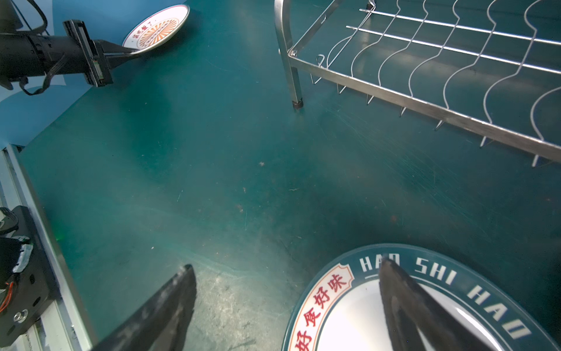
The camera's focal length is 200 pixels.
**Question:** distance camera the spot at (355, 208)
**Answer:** The depth is 223 millimeters.

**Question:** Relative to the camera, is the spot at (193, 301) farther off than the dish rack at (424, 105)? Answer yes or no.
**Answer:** no

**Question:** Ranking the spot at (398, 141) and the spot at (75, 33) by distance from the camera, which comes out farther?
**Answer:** The spot at (75, 33) is further away.

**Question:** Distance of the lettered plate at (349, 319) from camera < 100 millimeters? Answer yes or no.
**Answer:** no

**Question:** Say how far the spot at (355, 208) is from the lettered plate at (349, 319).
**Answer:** Close to 98 millimeters.

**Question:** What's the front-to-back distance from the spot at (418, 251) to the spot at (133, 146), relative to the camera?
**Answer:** 167 millimeters more distance.

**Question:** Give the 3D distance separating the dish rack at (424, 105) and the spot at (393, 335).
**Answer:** Just about 161 millimeters.

